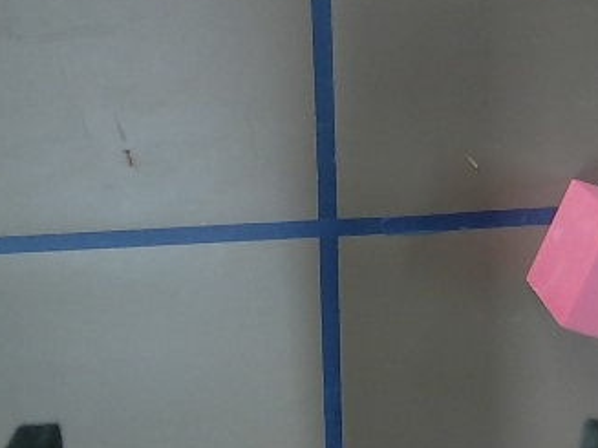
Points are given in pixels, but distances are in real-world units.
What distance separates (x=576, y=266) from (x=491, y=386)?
104 millimetres

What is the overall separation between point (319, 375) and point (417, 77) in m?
0.172

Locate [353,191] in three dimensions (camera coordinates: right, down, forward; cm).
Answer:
(2.8, -1.7, 44.6)

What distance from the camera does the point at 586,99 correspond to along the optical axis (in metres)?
0.433

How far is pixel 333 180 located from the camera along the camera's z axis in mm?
443

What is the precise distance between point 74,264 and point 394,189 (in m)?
0.175

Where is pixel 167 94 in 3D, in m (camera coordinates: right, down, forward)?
(-0.066, -0.065, 0.428)

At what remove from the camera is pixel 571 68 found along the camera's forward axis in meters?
0.428

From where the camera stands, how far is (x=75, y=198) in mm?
444

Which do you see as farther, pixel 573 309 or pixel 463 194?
pixel 463 194

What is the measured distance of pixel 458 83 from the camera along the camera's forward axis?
429 mm

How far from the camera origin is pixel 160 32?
41.9cm

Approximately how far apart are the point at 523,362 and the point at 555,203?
92 millimetres

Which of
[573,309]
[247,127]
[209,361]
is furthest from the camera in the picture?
[209,361]

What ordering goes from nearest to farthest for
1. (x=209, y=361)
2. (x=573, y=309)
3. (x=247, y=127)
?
(x=573, y=309) → (x=247, y=127) → (x=209, y=361)

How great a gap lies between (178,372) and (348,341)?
3.80 inches

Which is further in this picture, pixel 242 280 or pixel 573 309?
pixel 242 280

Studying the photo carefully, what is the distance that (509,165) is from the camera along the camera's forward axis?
17.44 inches

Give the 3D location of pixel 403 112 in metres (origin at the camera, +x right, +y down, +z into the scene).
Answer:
(0.052, -0.056, 0.433)

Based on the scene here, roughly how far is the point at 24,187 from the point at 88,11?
0.320ft

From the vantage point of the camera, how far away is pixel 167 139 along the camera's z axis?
0.435m

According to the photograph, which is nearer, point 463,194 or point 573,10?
point 573,10

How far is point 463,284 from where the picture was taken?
1.516 feet
